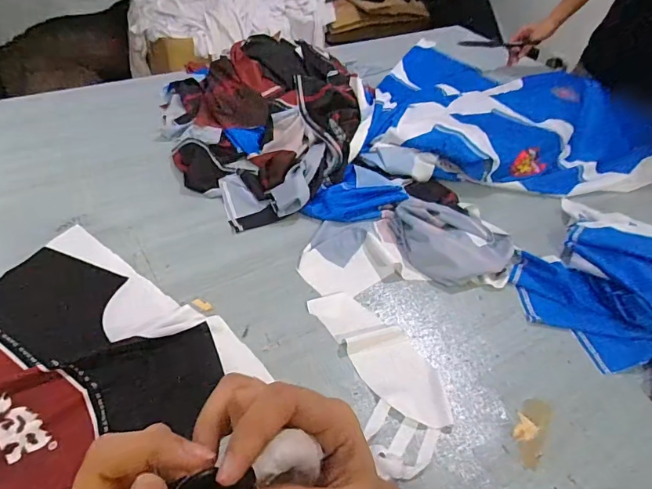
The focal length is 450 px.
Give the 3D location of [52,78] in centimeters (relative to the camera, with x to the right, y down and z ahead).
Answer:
(-126.2, -76.5, 204.7)

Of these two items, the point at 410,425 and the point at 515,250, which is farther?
the point at 515,250

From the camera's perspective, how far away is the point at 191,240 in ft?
2.295

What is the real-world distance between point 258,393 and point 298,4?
85.24 inches

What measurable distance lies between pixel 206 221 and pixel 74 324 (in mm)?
249

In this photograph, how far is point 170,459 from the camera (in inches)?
6.70

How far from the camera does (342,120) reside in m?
0.887

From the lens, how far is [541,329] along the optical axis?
2.094 ft

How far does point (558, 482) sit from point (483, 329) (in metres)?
0.196

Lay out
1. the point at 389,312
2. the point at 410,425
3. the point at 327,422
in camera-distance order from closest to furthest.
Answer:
the point at 327,422 < the point at 410,425 < the point at 389,312

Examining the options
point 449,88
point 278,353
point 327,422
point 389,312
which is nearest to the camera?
point 327,422

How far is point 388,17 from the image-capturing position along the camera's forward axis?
2.044 metres

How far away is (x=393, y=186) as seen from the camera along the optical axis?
824 mm

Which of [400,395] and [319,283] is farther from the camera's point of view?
[319,283]

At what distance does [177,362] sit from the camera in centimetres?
54.8

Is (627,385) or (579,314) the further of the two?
(579,314)

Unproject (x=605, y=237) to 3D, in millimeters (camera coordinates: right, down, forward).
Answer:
(443, -11, 717)

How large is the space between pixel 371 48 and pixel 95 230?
3.496 ft

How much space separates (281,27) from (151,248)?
165.6 centimetres

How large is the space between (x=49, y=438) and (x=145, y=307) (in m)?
0.185

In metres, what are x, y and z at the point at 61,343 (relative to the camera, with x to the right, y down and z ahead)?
(-0.334, 0.125, 0.559)

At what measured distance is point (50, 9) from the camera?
74.68 inches

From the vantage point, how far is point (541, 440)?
514mm
